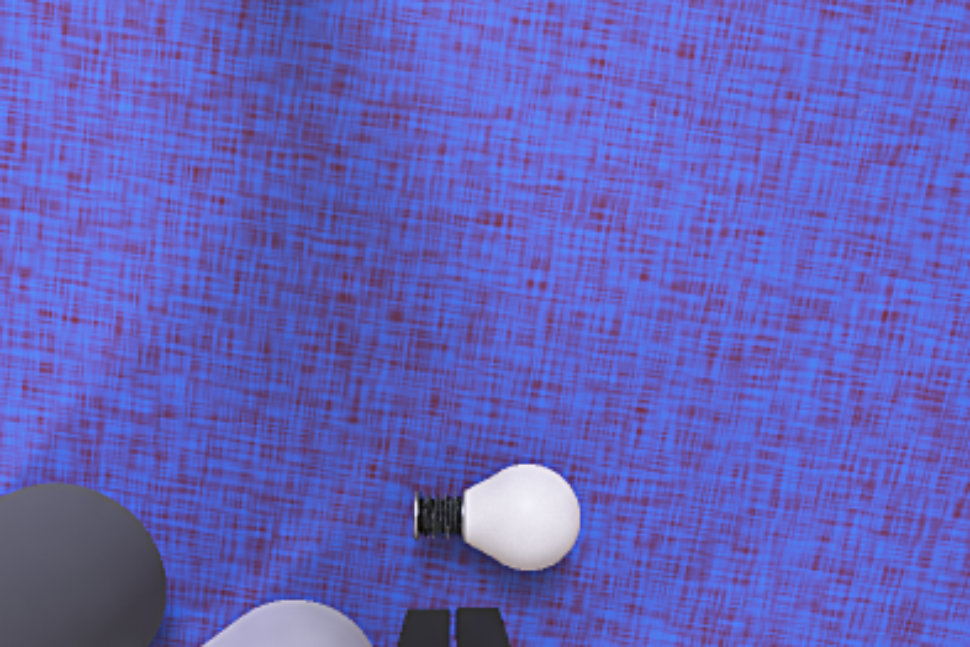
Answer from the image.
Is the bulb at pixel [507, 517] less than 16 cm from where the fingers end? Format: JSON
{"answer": true}
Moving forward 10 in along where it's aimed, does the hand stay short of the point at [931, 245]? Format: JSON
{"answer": false}
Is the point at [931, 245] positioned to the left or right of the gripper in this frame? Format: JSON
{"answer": "right"}
